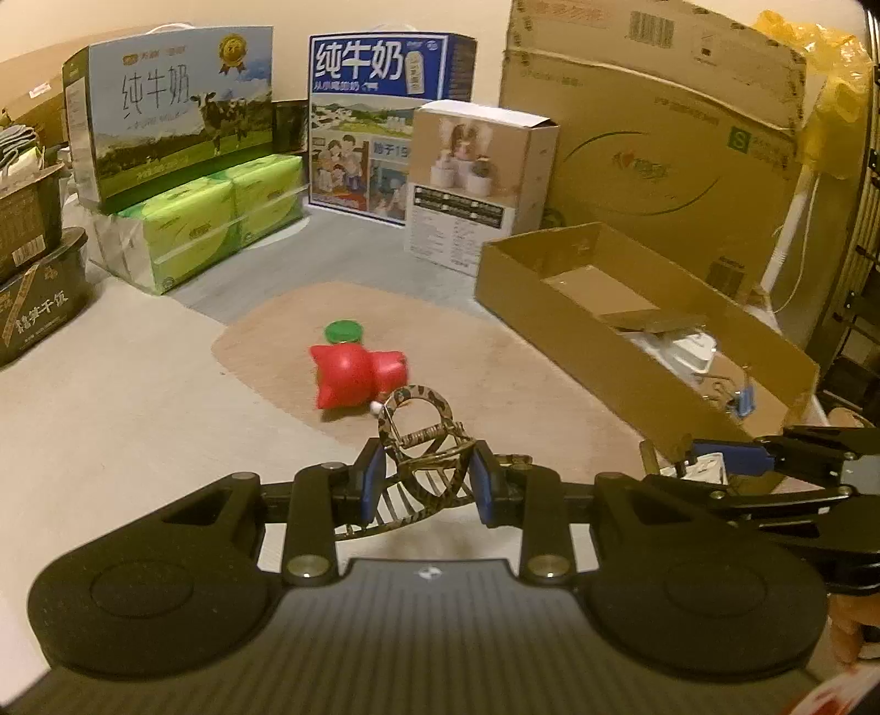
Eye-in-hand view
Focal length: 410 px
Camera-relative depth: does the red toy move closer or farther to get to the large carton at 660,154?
Farther.
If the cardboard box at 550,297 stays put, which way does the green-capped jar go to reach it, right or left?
Right.
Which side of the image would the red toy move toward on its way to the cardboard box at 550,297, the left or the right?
Right.
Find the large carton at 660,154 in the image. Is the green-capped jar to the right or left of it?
Left.
